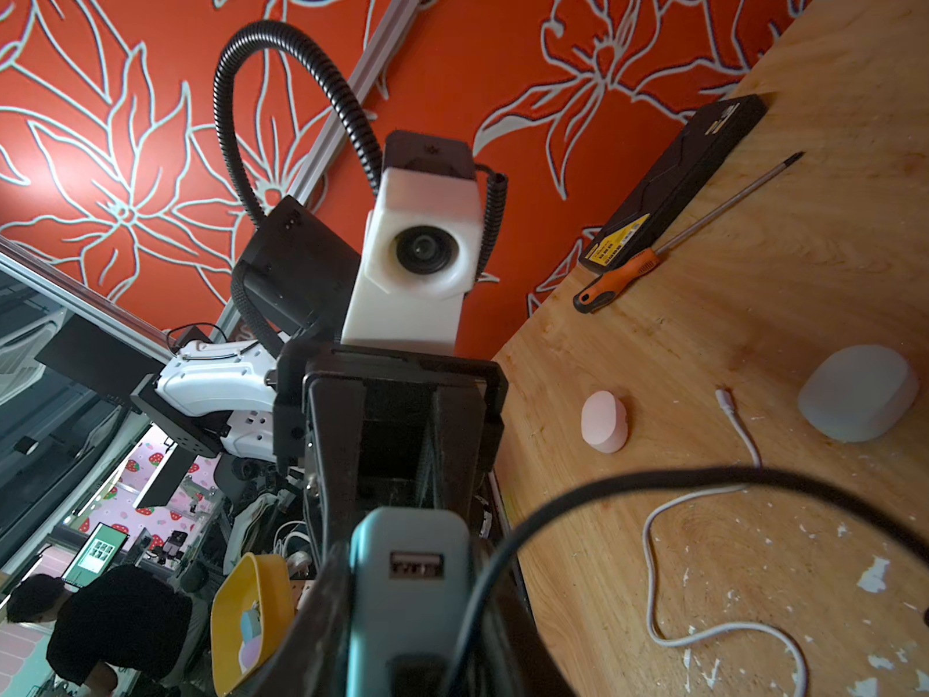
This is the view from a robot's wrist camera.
### What forward advance puts the fingertips level with the pink case at x=604, y=420 (millimetres)?
257 mm

### How far away is the pale case at x=857, y=392 from the hand's fingertips (millimetres)?
315 mm

### Looking at the image, how far left or right of the fingertips is the pink case at x=604, y=420 (millimetres)?
190 mm to the right

